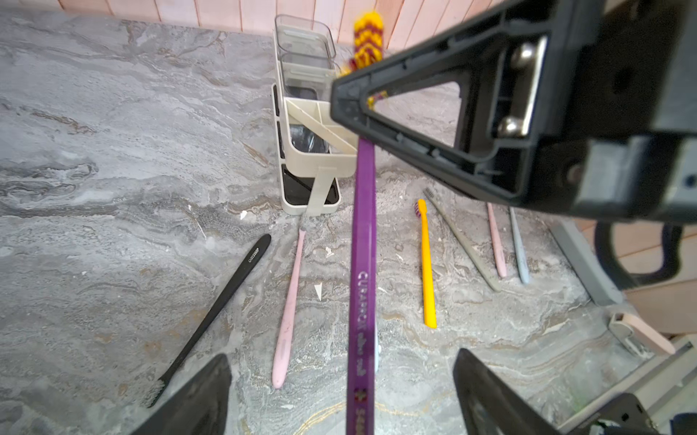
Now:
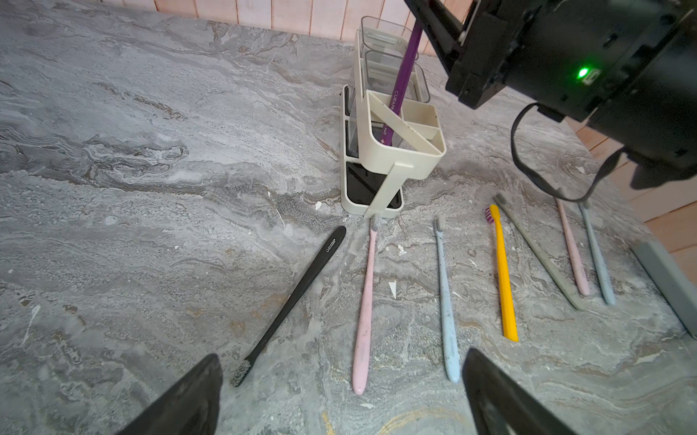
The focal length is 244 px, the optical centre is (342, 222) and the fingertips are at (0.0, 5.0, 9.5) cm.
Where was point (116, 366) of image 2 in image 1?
[14, 404]
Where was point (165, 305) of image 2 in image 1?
[71, 335]
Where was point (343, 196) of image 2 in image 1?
[279, 199]
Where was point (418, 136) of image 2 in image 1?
[337, 138]
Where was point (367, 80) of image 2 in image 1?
[287, 84]
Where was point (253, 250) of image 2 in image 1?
[171, 267]
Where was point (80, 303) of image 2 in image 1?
out of view
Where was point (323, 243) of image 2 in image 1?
[247, 253]
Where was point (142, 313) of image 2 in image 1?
[44, 346]
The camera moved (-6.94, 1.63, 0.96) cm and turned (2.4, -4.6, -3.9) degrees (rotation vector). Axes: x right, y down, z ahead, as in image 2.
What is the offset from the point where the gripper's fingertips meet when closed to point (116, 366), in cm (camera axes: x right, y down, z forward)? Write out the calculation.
Match in image 1: (14, 404)
Lens distortion: small
Corrected for the turn = (14, 404) rotated by (-2.4, 4.6, 3.9) degrees = (45, 380)
Shift in x = 45 − 116 = -71 px
Pixels from centre = 45 − 342 = -297 px
Depth = (focal length × move right − pixels from centre × move ahead) ÷ shift = (244 × (-6.94) − (-297) × 0.96) ÷ (-71) = (-1693.36 − (-285.12)) ÷ (-71) = -1408.24 ÷ (-71) = 19.8 cm
Right of the camera ≈ -18.4 cm
Down from the camera ≈ 11.0 cm
From the fingertips = (right, down, depth) − fingertips = (-18.4, 11.0, 19.8) − (0.0, 5.0, 9.5) = (-18.4, 6.0, 10.3) cm
Would closing now pinch that exact spot? no
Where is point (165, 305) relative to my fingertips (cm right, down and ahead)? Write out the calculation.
Match in image 1: (71, 335)
Lens distortion: small
Corrected for the turn = (71, 335) rotated by (-2.4, 4.6, 3.9) degrees = (100, 321)
Shift in x = 100 − 165 = -65 px
Pixels from centre = 100 − 342 = -242 px
Depth = (focal length × move right − pixels from centre × move ahead) ÷ shift = (244 × (-6.94) − (-242) × 0.96) ÷ (-65) = (-1693.36 − (-232.32)) ÷ (-65) = -1461.04 ÷ (-65) = 22.5 cm
Right of the camera ≈ -16.3 cm
Down from the camera ≈ 7.2 cm
From the fingertips = (right, down, depth) − fingertips = (-16.3, 7.2, 22.5) − (0.0, 5.0, 9.5) = (-16.3, 2.2, 13.0) cm
Would closing now pinch that exact spot? no
